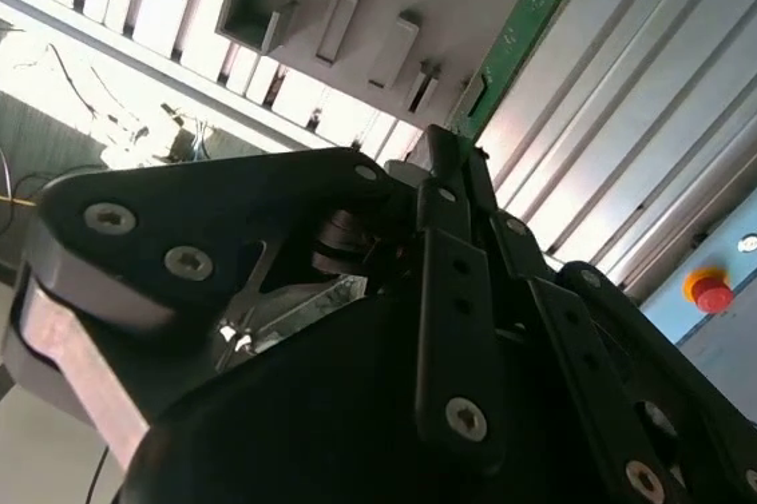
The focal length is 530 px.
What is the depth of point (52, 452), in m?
1.34
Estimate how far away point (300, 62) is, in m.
0.40
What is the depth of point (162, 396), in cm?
6.6
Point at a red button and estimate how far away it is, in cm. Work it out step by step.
Location: (713, 296)
Opposite edges: (698, 282), (725, 309)
Apparent span = √((725 − 698)² + (309 − 282)²) = 38 px
Real span ≈ 3.0 cm
Depth = focal length × real span / apparent span = 530 × 3.0 / 38 = 41.8 cm
